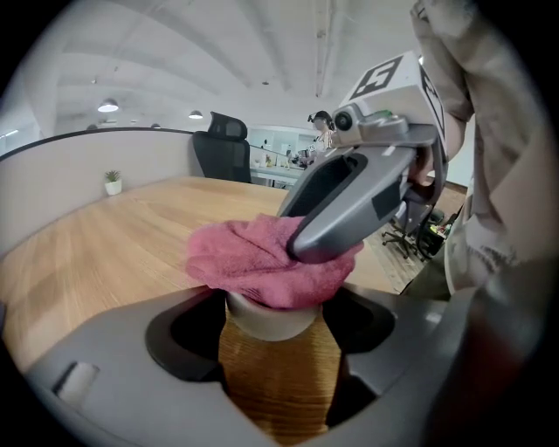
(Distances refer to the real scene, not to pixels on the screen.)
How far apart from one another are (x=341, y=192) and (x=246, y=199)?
12.34 inches

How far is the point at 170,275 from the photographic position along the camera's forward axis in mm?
115

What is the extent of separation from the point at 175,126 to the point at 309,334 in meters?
7.70

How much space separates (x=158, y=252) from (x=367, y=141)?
0.906 ft

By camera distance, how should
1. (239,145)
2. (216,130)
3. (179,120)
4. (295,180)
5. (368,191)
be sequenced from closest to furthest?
(368,191), (216,130), (239,145), (295,180), (179,120)

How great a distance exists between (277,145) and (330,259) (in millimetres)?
5739

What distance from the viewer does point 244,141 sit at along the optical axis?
3.193ft

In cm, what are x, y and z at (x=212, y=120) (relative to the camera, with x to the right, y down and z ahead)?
(-39.8, -62.8, 65.4)

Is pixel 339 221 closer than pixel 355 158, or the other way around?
pixel 339 221

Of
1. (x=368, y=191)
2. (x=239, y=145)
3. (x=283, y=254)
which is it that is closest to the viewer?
(x=368, y=191)

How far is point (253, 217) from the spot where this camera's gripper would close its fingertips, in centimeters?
18.0

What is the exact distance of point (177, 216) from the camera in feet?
0.76

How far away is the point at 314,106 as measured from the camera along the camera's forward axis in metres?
3.76

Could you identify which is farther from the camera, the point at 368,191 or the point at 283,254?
the point at 283,254

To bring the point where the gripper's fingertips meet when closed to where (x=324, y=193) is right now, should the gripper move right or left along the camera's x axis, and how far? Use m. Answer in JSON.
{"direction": "right", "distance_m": 0.042}

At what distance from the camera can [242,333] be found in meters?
0.09

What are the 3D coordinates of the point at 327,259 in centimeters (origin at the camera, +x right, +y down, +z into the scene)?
(3.9, 2.9, 9.4)

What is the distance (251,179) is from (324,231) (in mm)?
1312

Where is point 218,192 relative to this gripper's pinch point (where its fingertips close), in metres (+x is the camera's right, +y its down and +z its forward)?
(-0.196, -0.148, 0.292)

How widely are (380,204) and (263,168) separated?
1.49 metres

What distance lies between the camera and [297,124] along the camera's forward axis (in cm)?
423.3

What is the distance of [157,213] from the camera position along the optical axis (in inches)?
8.87

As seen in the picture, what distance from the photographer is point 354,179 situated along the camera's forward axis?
0.09m

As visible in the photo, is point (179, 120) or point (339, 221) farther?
point (179, 120)

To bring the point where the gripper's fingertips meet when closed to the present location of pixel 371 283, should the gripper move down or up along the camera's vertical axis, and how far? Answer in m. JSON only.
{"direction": "down", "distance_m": 0.028}

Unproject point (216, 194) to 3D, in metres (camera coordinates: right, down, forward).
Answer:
(-0.185, -0.084, 0.379)

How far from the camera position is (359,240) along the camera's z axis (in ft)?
0.29
